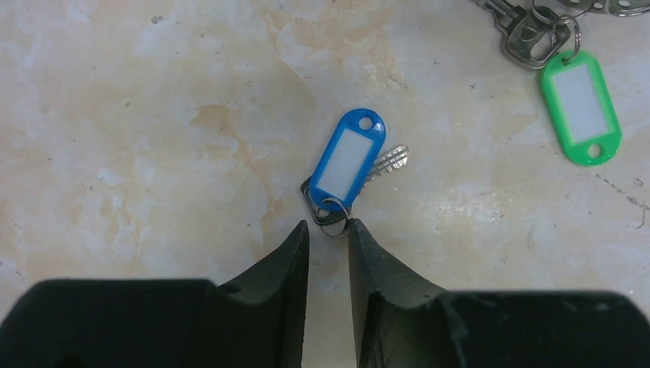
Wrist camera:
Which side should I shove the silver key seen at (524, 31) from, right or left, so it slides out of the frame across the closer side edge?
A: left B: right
A
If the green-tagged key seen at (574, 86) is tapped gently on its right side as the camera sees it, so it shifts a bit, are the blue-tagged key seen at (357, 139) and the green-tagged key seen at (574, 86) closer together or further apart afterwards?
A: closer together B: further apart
A
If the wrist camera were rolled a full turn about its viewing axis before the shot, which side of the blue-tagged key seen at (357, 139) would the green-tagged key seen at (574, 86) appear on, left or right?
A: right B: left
A
